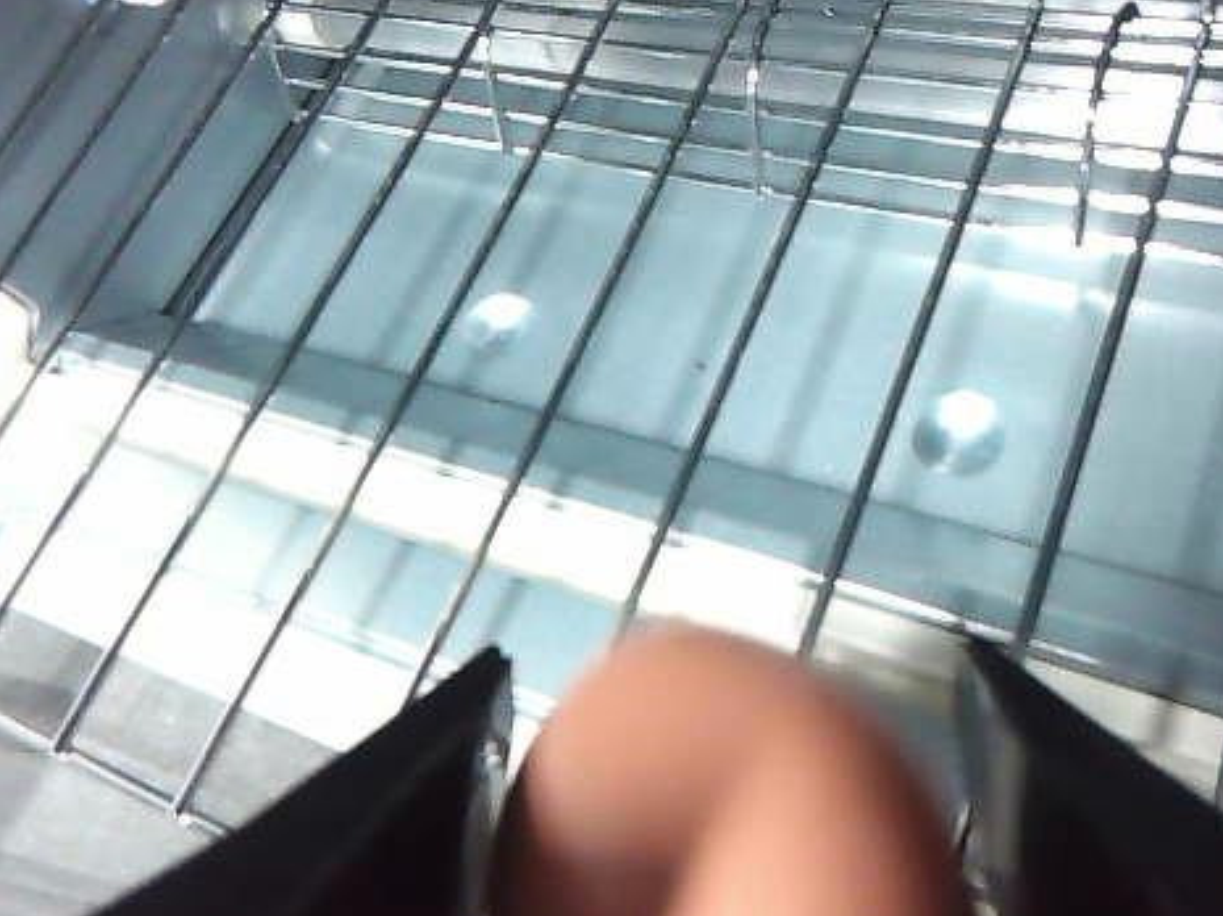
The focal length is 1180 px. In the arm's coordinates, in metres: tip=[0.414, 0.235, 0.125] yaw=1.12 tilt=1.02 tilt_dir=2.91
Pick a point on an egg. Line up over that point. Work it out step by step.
Egg: at (724, 825)
Where the gripper would land: (740, 681)
Gap right in the picture ≈ 0.009 m
Gap up in the picture ≈ -0.022 m
Picture right, in the arm's axes = (cos(yaw), sin(yaw)) = (cos(1.12), sin(1.12)) = (0.436, 0.900)
Picture up, in the arm's axes = (-sin(yaw), cos(yaw)) = (-0.900, 0.436)
Move = gap right × picture right + gap up × picture up = 0.009 × (0.436, 0.900) + (-0.022) × (-0.900, 0.436) = (0.024, -0.001) m
Target = tip + move = (0.414, 0.235) + (0.024, -0.001) = (0.438, 0.234) m
Distance to move = √(0.024² + (-0.001)²) = 0.024 m
Lined up before moving (within 0.02 m)? 0.024 ≥ 0.02, so no
